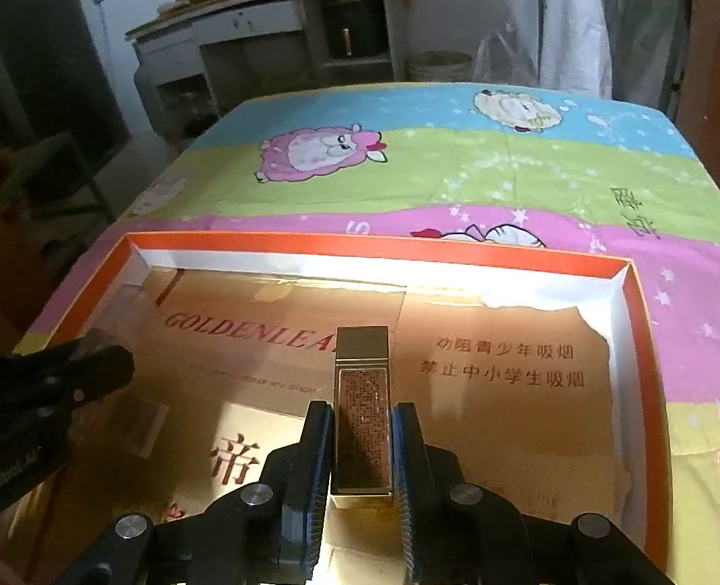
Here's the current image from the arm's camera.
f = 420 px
Prompt: Check whether the camera can see a gold lipstick tube. Return a boolean.
Response: True

Prompt: what is distance of the surface at (249, 42) to the camera
Measure in inches.
Response: It's about 62.2 inches away.

Prompt: What's the distance to the surface at (520, 477) from the camera position in inches?
Response: The camera is 5.3 inches from the surface at (520, 477).

